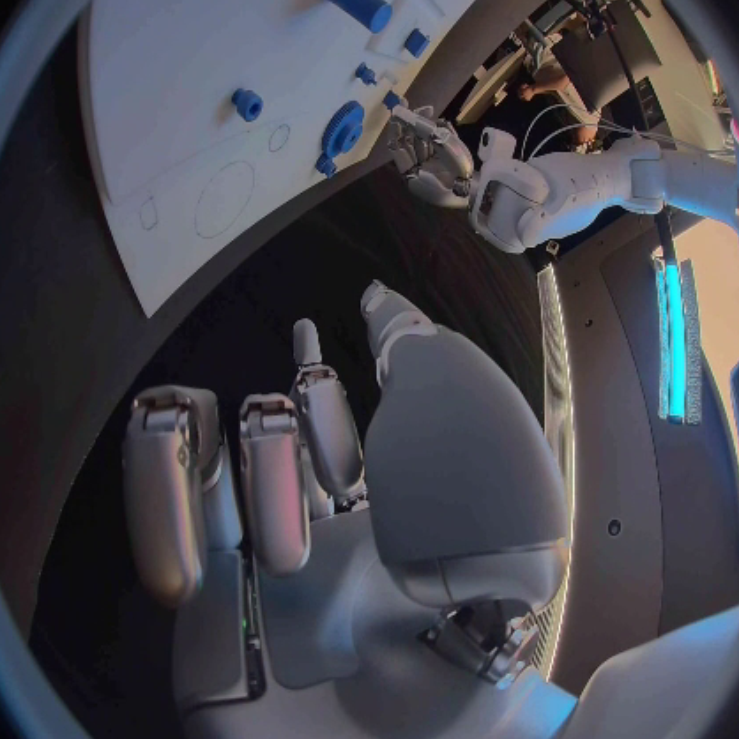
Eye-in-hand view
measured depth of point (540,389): 1803 mm
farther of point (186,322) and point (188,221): Point (186,322)
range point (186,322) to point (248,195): 147 mm
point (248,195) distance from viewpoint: 179 mm
